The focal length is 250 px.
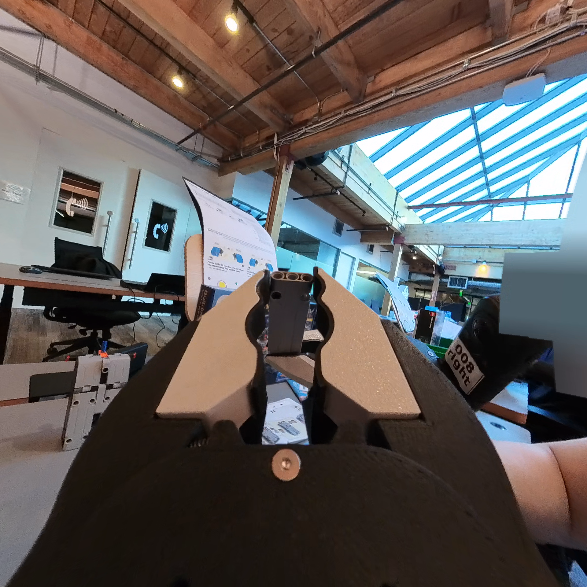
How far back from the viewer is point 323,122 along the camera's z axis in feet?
10.050

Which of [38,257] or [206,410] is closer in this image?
[206,410]

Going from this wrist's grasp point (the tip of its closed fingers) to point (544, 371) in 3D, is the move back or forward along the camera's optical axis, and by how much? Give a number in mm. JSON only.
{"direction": "forward", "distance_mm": 812}

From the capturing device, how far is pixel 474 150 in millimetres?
4681

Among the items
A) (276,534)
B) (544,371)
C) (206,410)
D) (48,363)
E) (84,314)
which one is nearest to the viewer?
(276,534)

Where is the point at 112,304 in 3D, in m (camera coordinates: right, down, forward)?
(-1.119, 0.071, 1.524)

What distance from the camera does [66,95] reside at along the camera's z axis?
10.710 feet

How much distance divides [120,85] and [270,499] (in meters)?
5.325

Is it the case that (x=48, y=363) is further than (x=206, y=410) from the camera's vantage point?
Yes

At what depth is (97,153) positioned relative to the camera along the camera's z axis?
357.1 cm

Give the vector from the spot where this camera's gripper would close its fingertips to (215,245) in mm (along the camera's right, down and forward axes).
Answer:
(-198, -109, 480)

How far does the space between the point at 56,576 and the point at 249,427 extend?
307mm

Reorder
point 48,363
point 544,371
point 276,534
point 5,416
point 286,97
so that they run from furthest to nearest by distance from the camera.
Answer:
point 286,97
point 544,371
point 48,363
point 5,416
point 276,534

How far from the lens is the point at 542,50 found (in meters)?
1.794

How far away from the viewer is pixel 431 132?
14.442ft

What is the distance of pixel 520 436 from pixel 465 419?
82.8cm

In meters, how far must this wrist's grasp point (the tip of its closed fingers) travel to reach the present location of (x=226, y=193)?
5.075

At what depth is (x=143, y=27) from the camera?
2.702 meters

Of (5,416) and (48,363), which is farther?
(48,363)

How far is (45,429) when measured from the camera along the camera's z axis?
33.5 centimetres

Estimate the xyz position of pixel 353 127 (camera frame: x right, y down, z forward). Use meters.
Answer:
(0.698, -1.913, 2.845)

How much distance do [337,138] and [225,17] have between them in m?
1.580

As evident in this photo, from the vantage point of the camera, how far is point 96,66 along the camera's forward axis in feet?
10.190

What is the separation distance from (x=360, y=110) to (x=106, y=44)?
3174 mm

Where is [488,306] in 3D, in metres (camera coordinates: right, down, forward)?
(0.139, 0.009, 0.176)

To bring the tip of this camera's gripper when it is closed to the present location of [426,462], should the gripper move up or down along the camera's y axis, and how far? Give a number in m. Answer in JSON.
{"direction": "down", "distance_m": 0.051}

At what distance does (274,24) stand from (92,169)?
307.3 centimetres
